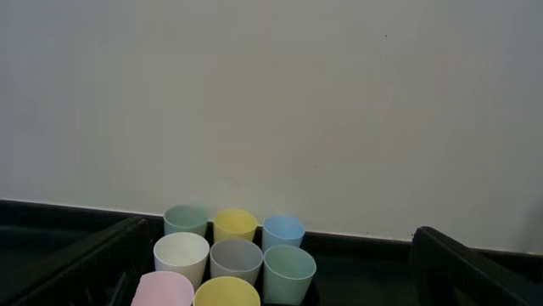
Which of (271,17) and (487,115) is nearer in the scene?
(271,17)

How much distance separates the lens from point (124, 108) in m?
0.473

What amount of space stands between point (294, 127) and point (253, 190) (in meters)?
0.143

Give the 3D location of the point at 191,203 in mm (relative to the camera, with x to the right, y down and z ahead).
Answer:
(-142, 96, 527)

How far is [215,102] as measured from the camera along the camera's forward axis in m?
0.477

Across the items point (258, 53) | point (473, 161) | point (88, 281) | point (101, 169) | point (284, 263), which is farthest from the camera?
point (473, 161)

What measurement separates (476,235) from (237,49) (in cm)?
63.1

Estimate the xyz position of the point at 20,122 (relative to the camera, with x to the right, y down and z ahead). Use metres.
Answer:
(-0.423, -0.053, 0.471)

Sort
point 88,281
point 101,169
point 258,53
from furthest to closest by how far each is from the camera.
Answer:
1. point 101,169
2. point 258,53
3. point 88,281

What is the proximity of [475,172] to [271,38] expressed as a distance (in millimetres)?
485

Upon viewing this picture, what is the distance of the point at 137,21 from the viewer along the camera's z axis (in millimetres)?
437

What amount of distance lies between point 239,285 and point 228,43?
1.192 feet

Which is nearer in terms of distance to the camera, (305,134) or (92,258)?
(92,258)

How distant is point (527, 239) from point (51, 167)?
99.4 cm

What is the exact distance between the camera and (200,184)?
517 millimetres

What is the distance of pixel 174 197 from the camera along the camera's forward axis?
20.56 inches

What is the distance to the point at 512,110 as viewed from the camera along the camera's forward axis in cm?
52.2

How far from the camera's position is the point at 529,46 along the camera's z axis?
1.606 feet

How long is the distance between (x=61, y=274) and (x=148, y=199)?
49.7 centimetres

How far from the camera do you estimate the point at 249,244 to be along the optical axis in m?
0.418

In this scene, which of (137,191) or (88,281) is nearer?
(88,281)

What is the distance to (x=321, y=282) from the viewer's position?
48.9 cm

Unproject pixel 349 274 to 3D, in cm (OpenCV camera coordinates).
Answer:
(16.1, 23.0, 52.3)
